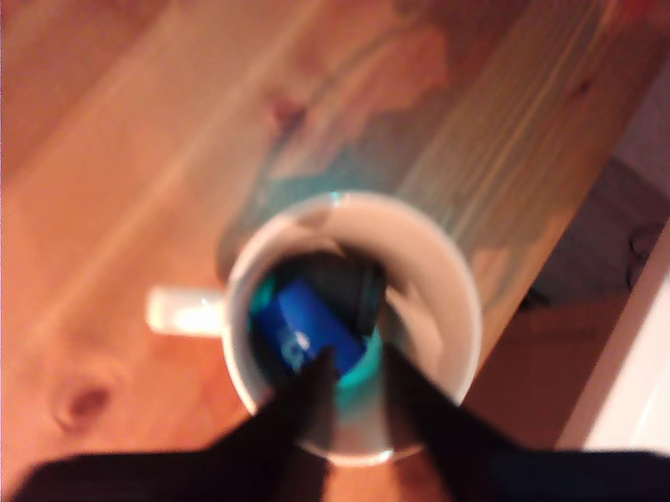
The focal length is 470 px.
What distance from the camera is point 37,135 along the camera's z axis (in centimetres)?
23.4

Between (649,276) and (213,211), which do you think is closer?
(213,211)

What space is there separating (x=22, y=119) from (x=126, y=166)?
5.4 centimetres

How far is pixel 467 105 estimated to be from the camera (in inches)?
10.87

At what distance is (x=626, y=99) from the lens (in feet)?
0.963

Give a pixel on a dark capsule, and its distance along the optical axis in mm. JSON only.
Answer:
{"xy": [350, 284], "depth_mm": 204}

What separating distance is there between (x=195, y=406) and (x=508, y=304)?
170mm

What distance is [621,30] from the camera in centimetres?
30.2

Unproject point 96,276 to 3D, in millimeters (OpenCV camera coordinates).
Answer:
(-116, 10, 229)

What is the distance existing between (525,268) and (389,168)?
0.093 metres

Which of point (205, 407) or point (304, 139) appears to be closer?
point (205, 407)

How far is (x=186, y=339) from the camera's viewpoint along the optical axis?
9.07 inches

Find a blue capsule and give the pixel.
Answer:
(304,325)

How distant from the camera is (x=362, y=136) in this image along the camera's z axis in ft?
0.862

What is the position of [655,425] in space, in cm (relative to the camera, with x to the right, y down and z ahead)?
(16.9, 9.0, 25.1)

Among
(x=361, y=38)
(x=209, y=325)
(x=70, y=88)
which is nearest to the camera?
(x=209, y=325)

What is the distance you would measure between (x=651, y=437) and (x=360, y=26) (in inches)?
10.85

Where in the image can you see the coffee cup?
(440, 271)

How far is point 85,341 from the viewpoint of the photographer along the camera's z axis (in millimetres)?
223

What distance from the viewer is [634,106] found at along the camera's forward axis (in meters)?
0.293
